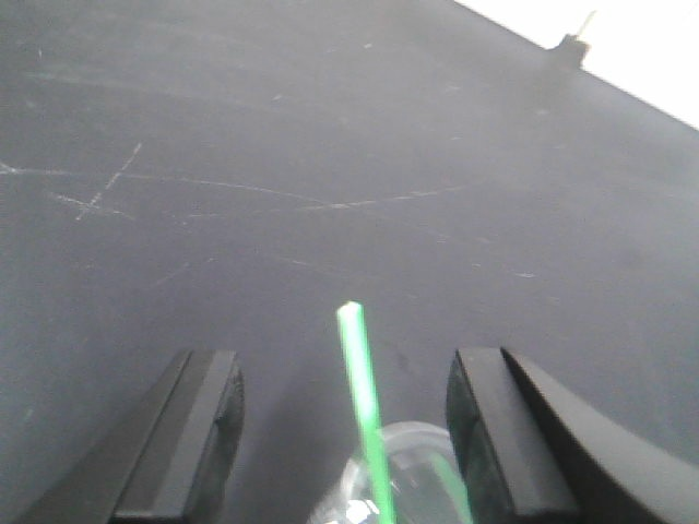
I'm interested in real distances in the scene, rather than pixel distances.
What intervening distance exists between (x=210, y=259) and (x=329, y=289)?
0.052 m

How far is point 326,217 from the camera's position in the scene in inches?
10.17

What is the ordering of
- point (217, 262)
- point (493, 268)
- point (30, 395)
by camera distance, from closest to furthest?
point (30, 395) → point (217, 262) → point (493, 268)

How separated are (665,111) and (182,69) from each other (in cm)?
37.8

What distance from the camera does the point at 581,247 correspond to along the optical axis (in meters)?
0.292

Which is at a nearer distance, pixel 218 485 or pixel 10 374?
pixel 218 485

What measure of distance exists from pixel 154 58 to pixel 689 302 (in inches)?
12.65

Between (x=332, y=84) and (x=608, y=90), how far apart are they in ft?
0.773

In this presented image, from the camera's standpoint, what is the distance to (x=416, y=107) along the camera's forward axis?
33.6 cm

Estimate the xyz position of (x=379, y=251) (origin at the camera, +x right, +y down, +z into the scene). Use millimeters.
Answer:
(14, 4, 248)

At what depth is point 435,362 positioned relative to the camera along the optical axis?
21.7 cm

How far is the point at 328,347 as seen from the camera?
0.223 m

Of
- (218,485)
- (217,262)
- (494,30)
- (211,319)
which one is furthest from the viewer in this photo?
(494,30)

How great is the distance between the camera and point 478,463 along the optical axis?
0.088 m

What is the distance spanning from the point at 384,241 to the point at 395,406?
8.1 centimetres

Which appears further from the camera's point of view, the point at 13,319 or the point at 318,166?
the point at 318,166

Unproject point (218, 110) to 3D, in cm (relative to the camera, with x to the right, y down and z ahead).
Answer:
(-6.9, -7.1, 28.9)

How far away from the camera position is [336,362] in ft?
0.733

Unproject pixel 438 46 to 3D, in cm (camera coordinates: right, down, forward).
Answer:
(6.7, -14.6, 40.1)

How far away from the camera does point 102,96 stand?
272 mm

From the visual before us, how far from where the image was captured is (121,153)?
0.828 feet

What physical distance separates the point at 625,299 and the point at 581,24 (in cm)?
25.2

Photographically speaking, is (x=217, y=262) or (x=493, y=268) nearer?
(x=217, y=262)
